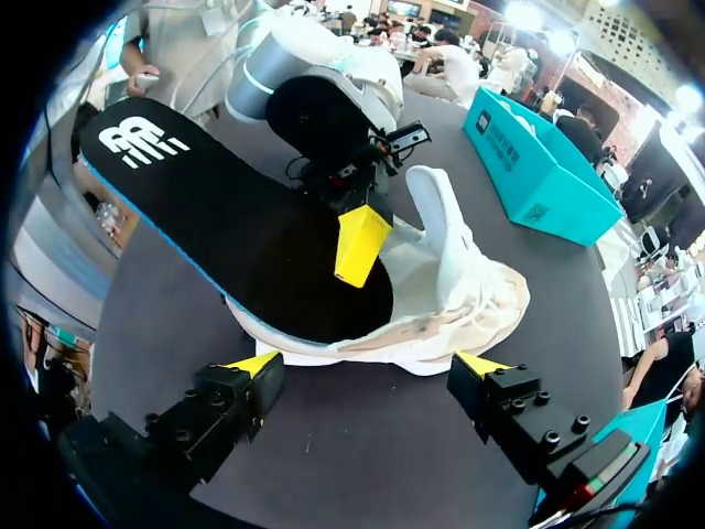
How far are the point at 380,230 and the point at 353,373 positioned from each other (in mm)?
140

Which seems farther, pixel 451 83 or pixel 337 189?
pixel 451 83

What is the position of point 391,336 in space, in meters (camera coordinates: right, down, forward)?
(0.013, 0.037, 0.127)

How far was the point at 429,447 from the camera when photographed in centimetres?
17.4

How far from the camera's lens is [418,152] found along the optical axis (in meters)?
0.395

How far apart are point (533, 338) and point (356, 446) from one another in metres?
0.255

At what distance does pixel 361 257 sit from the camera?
0.428ft

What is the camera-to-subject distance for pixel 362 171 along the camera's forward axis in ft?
0.487

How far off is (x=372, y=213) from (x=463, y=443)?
0.239 metres

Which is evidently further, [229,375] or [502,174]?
[502,174]

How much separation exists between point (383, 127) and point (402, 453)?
28.7 cm

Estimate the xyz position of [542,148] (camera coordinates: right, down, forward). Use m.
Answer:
(0.268, -0.190, 0.245)

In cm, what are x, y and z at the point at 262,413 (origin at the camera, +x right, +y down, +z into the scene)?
(-4.4, 5.9, 7.6)

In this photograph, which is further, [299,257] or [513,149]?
[513,149]

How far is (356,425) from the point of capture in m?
0.180

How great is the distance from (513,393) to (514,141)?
1.411 ft

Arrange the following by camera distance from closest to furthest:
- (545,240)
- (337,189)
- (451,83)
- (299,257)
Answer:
(299,257), (337,189), (545,240), (451,83)

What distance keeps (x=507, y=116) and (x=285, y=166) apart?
42.6cm

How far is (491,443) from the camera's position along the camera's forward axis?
0.582ft

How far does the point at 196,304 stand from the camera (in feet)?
0.676

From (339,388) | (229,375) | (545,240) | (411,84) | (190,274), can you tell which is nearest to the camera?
(229,375)

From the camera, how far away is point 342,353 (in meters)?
0.133

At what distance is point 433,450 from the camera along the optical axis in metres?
0.173
